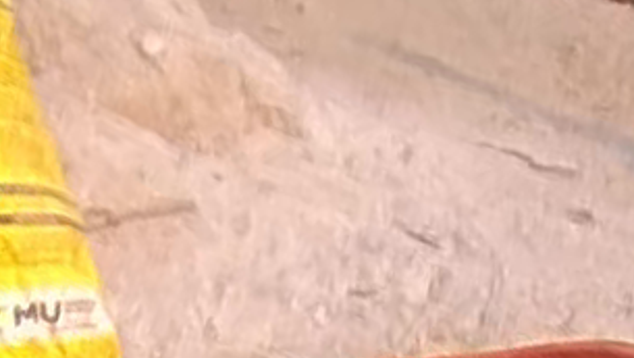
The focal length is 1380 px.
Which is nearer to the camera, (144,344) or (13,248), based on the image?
(13,248)

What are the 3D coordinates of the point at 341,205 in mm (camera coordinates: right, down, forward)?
(36, 37, 1954)

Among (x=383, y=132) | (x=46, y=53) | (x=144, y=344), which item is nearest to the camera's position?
(x=144, y=344)

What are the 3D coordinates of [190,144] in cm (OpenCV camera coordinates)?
(-18.3, -5.0, 202.3)

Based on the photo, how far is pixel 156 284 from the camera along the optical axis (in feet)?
5.569

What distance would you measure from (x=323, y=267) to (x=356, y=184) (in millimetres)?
271

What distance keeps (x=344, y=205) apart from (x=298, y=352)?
0.408 meters

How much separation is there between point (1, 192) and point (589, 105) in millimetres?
1418

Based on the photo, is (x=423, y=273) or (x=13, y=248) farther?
(x=423, y=273)

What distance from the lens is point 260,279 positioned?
1.739 meters

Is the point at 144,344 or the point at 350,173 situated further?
the point at 350,173

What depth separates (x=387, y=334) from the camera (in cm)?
161.8

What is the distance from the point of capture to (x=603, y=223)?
74.67 inches

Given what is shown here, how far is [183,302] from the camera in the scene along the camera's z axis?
1672 millimetres

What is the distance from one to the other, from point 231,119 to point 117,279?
446 mm

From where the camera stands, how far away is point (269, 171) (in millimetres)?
2004

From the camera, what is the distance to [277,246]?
1.804 meters

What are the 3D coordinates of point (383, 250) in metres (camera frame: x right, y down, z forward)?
(0.088, 0.094, 1.820)

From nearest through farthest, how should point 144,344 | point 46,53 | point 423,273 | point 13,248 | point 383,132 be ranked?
point 13,248, point 144,344, point 423,273, point 46,53, point 383,132

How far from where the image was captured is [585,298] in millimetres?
1638

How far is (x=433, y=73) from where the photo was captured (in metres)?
2.763

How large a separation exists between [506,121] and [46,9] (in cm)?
85.5

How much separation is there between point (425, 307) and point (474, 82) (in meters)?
1.096
